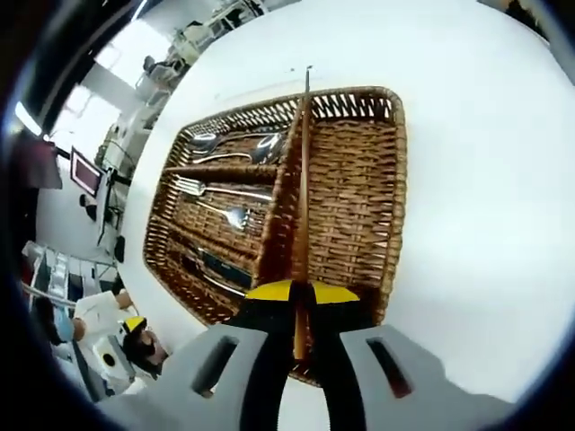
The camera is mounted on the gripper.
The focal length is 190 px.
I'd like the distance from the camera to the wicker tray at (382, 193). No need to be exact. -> 15 cm
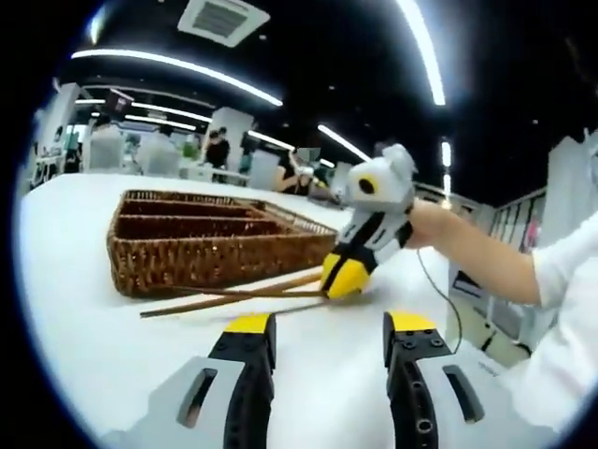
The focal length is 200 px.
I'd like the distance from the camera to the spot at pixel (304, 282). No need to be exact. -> 24 cm
